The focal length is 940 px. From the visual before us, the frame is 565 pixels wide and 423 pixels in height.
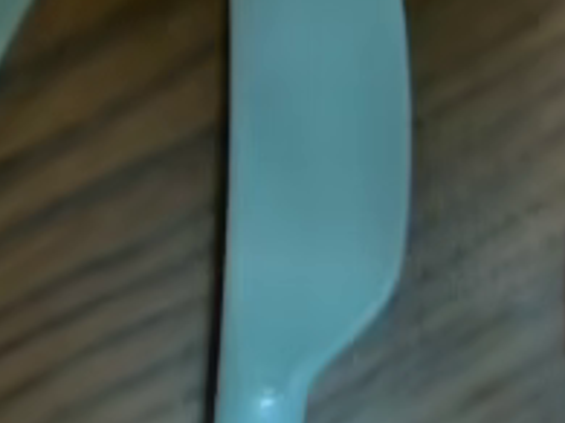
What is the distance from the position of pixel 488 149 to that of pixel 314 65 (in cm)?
2.7

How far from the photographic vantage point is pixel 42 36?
0.367 ft

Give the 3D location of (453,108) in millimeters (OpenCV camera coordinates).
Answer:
(21, -13, 122)

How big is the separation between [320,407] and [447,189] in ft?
0.120

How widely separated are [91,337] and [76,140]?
0.029m

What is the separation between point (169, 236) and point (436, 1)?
0.044 meters

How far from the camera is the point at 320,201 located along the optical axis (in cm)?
11.8

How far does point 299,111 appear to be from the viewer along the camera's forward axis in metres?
0.115

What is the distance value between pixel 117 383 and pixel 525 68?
6.8cm

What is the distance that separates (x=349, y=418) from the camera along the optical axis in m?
0.138

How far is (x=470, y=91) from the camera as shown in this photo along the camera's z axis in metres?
0.121

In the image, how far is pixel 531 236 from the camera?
130 mm

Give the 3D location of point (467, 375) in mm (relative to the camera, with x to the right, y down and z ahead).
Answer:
(26, 24, 138)

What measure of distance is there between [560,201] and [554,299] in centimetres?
1.5

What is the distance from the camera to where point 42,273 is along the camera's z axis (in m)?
0.124

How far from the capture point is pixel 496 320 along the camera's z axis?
0.442 feet

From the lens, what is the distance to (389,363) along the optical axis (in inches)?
5.34

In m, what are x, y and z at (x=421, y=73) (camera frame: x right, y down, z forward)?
(0.017, -0.017, 0.120)
